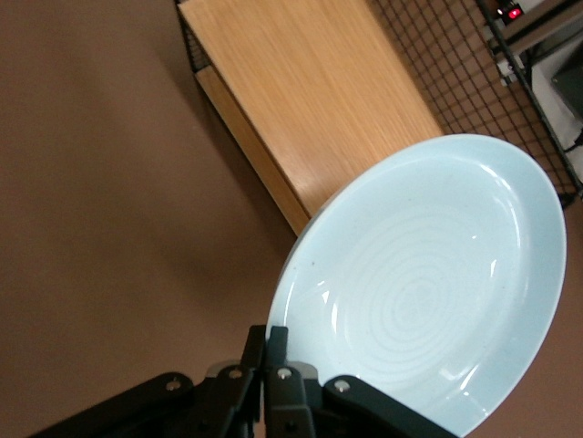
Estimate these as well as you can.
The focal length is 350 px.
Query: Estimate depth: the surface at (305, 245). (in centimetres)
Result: About 15.2 centimetres
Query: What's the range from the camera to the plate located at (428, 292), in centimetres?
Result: About 19.5 centimetres
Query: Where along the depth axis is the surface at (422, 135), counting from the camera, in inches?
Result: About 12.6 inches
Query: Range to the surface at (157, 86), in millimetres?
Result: About 435 millimetres
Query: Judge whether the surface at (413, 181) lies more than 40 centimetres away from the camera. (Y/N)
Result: N
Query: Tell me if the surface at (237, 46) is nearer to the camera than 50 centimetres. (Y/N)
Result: Y
